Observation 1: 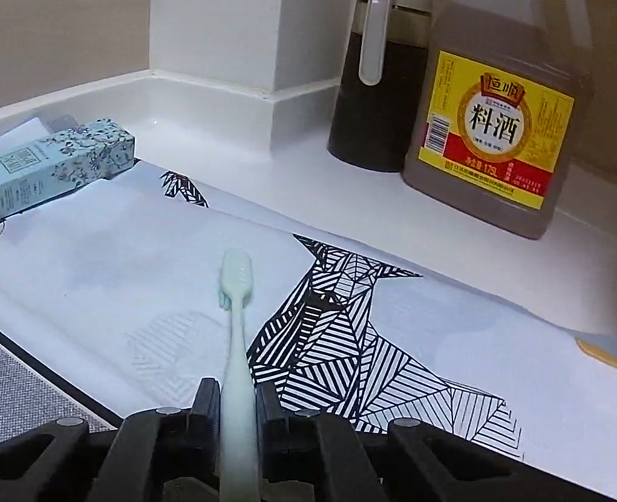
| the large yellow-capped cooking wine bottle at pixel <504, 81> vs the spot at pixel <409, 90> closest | the large yellow-capped cooking wine bottle at pixel <504, 81> |
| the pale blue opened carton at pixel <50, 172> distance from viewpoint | 0.266 m |
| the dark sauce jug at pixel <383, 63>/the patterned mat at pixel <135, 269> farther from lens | the dark sauce jug |
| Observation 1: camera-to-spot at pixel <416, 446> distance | 0.081 m |
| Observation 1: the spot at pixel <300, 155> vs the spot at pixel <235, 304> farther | the spot at pixel <300, 155> |
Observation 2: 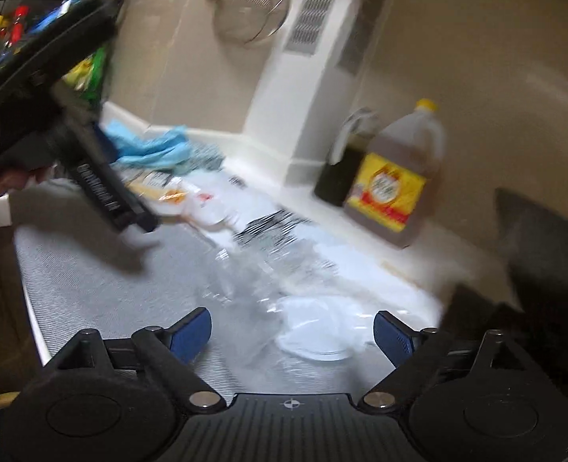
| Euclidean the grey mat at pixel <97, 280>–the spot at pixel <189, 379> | 0.160 m |
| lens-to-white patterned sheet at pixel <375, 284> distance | 0.294 m |
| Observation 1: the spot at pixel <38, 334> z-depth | 0.175 m |
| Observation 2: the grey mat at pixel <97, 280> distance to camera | 0.180 m |
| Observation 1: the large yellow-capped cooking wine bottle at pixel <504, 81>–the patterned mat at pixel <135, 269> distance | 0.294 m |
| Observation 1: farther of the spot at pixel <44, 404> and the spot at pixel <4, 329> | the spot at pixel <4, 329> |
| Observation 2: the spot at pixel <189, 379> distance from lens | 0.063 m |
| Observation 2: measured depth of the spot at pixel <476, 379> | 0.054 m |
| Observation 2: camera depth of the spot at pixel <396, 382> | 0.062 m |
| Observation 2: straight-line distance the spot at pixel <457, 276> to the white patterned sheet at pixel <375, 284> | 0.271 m |
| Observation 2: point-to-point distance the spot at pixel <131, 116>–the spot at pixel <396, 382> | 0.613 m |
